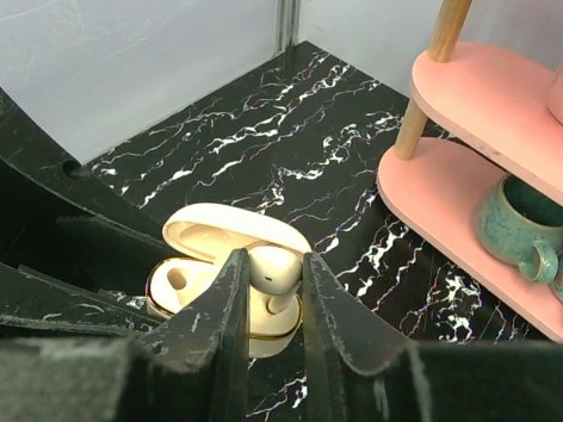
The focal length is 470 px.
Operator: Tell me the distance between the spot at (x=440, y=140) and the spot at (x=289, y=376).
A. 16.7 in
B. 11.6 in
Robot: A
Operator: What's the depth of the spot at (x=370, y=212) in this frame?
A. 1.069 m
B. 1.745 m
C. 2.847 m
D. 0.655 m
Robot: D
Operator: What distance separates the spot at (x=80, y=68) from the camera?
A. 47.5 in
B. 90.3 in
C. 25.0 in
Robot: C
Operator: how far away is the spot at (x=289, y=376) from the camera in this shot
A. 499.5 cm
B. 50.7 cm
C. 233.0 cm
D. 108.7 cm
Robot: B
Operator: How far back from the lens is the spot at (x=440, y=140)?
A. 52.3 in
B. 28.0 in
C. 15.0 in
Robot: B
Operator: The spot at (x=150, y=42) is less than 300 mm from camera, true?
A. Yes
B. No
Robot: B
